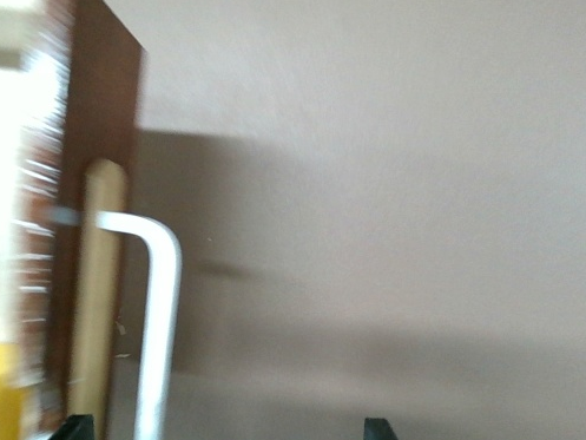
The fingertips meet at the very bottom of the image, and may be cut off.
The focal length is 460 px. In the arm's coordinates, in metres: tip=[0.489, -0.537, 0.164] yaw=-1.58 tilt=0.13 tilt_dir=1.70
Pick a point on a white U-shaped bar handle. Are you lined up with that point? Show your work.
White U-shaped bar handle: pixel (165, 256)
Where the gripper would land: (274, 316)
Gap right in the image: about -0.031 m
Gap up in the image: about 0.060 m
Image right, in the arm's axes = (cos(yaw), sin(yaw)) = (cos(-1.58), sin(-1.58)) = (-0.009, -1.000)
Image up, in the arm's axes = (-sin(yaw), cos(yaw)) = (1.000, -0.009)
Move = gap right * image right + gap up * image up = -0.031 * (-0.009, -1.000) + 0.060 * (1.000, -0.009) = (0.060, 0.030) m
Target = tip + move = (0.489, -0.537) + (0.060, 0.030) = (0.549, -0.507) m
Distance to move = sqrt(0.060^2 + 0.030^2) = 0.067 m
Lined up (within 0.02 m)? 0.067 >= 0.02, so no
